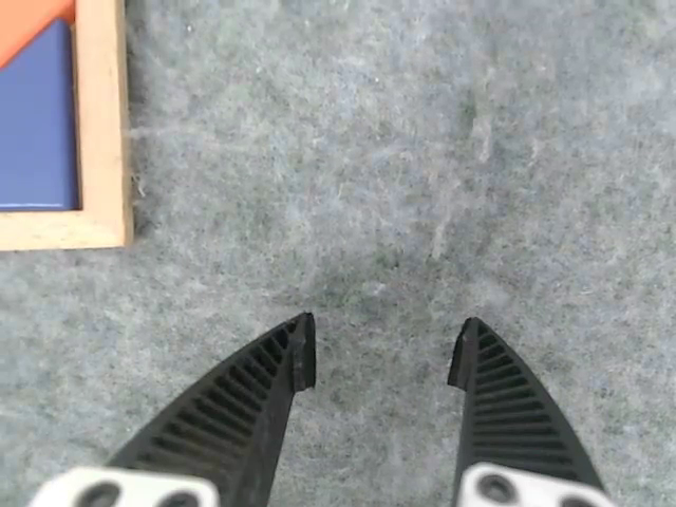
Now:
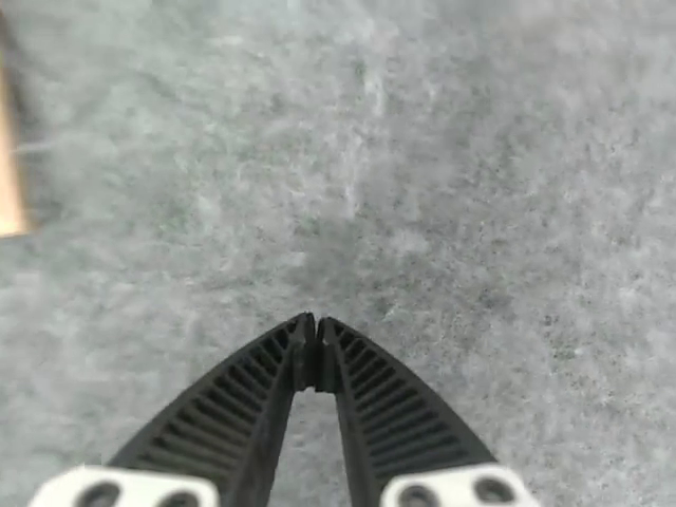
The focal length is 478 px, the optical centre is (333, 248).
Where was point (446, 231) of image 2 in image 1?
[522, 287]
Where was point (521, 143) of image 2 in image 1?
[608, 213]
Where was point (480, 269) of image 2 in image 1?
[547, 330]
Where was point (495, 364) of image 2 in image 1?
hidden
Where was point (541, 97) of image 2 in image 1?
[635, 173]
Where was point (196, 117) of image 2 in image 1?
[303, 129]
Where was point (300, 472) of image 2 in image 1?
[336, 505]
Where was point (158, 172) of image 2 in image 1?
[256, 176]
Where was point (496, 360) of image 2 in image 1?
hidden
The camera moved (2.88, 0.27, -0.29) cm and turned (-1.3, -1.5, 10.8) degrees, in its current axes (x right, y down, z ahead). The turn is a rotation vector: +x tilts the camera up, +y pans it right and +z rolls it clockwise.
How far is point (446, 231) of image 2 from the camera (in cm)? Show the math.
Same point in image 1: (522, 287)
Lens distortion: small
Without the rotation = (522, 287) rotated by (1.3, 1.5, -10.8) degrees = (539, 239)
Disparity in x = 539 - 446 = 93 px
Pixels from centre = 539 - 333 = 206 px
Depth = (focal length · move right - pixels from centre · move ahead) / disparity = (478 · 2.88 - 206 · (-0.29)) / 93 = (1376.64 - (-59.74)) / 93 = 1436.38 / 93 = 15.4 cm
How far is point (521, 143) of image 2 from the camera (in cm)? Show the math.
Same point in image 1: (608, 213)
Lens distortion: small
Without the rotation = (608, 213) rotated by (1.3, 1.5, -10.8) degrees = (613, 148)
Disparity in x = 613 - 521 = 92 px
Pixels from centre = 613 - 333 = 280 px
Depth = (focal length · move right - pixels from centre · move ahead) / disparity = (478 · 2.88 - 280 · (-0.29)) / 92 = (1376.64 - (-81.2)) / 92 = 1457.84 / 92 = 15.8 cm
